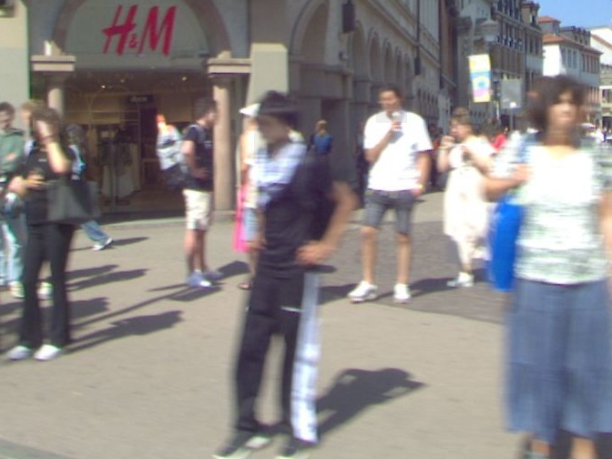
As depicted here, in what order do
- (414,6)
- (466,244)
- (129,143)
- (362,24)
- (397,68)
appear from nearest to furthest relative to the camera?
(466,244)
(362,24)
(129,143)
(397,68)
(414,6)

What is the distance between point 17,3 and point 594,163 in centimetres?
413

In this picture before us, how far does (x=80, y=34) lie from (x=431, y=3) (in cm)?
2566

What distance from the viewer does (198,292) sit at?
860cm

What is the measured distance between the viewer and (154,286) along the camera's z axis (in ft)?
29.4

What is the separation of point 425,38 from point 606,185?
33.1m

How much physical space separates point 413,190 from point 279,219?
138 inches

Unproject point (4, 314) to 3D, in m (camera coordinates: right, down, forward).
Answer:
(-2.47, 0.67, 7.51)

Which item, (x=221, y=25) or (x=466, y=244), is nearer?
(x=466, y=244)

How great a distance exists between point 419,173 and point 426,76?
29506 millimetres

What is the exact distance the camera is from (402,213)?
25.2 feet

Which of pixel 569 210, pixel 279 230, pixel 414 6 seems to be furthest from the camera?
pixel 414 6

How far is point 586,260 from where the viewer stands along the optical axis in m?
3.70

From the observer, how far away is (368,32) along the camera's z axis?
21741 mm

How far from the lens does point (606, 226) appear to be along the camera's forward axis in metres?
3.79

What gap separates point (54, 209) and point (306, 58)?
11.9 m

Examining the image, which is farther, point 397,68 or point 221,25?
point 397,68

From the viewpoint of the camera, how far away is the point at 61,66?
1357 centimetres

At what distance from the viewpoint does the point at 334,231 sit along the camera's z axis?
4386mm

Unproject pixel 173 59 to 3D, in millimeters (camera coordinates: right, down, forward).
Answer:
(-2537, -3141, 17077)

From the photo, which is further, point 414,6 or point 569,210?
point 414,6

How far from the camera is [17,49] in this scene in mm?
13251

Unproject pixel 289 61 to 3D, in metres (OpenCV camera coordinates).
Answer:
(-0.28, -2.77, 15.19)
